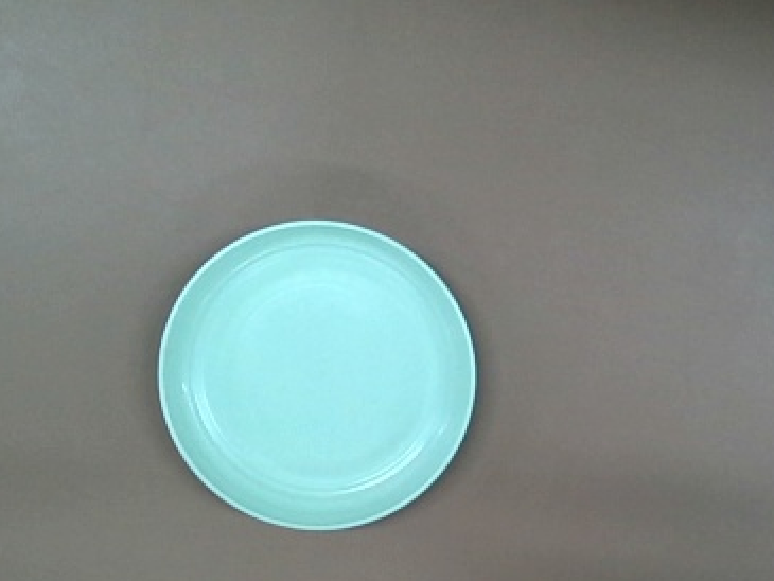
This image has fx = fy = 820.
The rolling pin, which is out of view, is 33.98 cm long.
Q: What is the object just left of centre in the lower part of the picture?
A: A pale green plate
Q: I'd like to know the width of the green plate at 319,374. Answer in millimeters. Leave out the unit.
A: 200
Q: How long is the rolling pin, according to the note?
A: 33.98 cm
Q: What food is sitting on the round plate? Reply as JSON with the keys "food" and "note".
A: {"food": null, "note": "The plate is empty."}
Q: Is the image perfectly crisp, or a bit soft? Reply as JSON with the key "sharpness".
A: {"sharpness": "a bit soft"}
